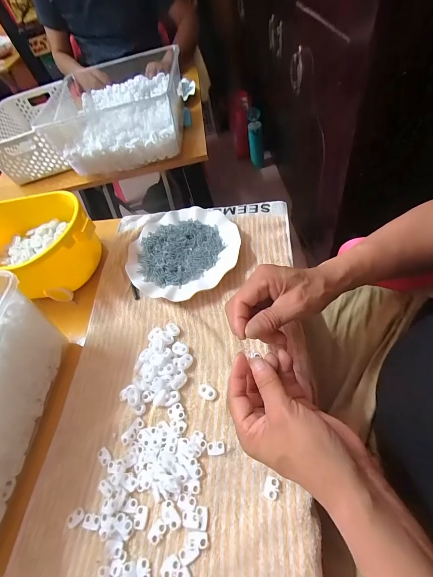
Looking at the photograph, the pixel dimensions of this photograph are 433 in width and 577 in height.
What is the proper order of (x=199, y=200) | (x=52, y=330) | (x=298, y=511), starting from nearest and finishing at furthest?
(x=298, y=511) → (x=52, y=330) → (x=199, y=200)

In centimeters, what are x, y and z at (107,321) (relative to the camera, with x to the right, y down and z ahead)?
(-16.6, 5.0, 41.6)

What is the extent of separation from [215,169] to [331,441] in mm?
1121

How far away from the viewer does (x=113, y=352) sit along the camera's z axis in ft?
1.268

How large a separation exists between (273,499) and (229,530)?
0.050 meters

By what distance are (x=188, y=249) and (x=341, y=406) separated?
32.0 cm

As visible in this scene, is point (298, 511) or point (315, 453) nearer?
point (315, 453)

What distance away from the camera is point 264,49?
112.6 centimetres

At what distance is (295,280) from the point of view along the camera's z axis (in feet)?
0.924

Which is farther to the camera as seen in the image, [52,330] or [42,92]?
[42,92]

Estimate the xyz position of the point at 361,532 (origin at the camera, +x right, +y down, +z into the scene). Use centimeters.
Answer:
(9.8, 16.5, 18.6)

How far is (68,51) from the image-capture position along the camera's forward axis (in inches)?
41.86

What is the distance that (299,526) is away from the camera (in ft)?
0.810

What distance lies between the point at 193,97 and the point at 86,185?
40.3 cm

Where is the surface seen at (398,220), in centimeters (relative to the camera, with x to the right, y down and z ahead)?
(22.6, -8.4, 34.1)

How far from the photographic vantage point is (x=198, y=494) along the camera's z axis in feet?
0.905

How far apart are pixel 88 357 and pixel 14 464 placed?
5.38 inches

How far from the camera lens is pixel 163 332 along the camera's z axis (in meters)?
0.378

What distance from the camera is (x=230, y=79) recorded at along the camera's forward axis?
4.448 feet

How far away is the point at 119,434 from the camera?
0.320 meters

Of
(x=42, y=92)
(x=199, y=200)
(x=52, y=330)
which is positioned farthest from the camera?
(x=199, y=200)

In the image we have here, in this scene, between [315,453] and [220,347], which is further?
[220,347]

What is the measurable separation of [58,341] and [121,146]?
0.448 metres
